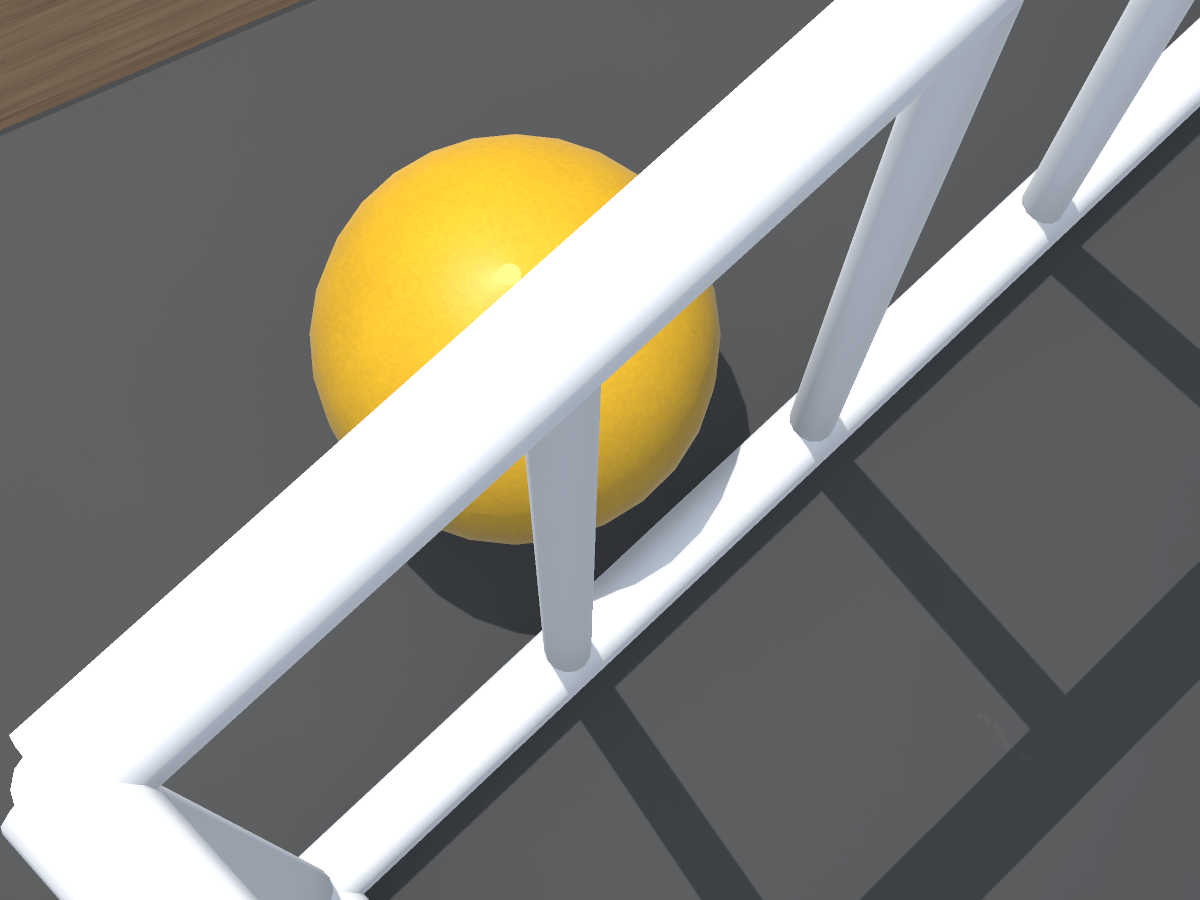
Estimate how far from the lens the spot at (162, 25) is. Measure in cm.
97.8 cm
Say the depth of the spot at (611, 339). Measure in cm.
17.2 cm
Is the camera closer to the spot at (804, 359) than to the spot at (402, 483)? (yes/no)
no
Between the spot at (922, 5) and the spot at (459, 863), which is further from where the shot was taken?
the spot at (459, 863)
